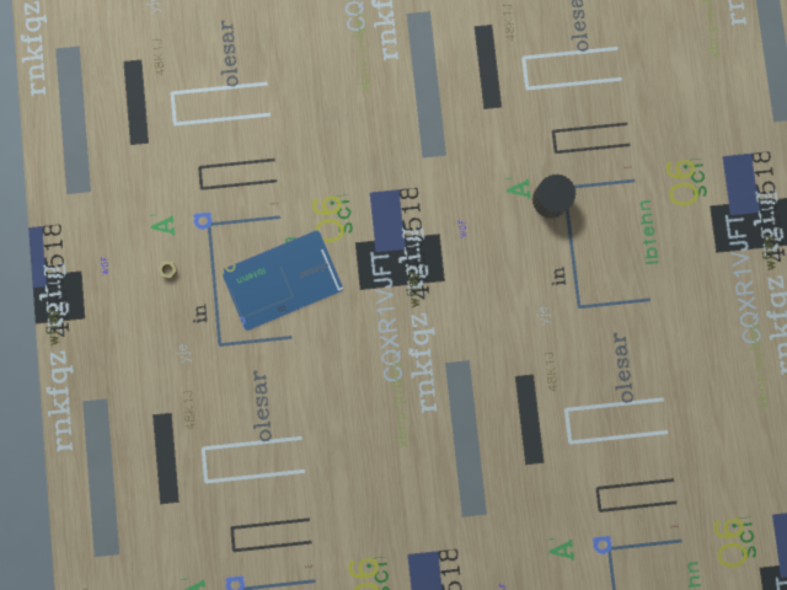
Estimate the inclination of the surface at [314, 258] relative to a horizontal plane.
about 0°
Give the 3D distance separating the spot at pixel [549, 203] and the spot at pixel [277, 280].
about 0.225 meters
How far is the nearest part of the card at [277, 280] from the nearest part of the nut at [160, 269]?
about 0.035 meters
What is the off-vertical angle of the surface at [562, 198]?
about 90°
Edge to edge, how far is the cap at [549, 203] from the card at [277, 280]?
about 0.168 meters
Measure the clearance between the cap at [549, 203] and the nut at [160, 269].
about 0.292 meters
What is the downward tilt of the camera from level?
about 85°
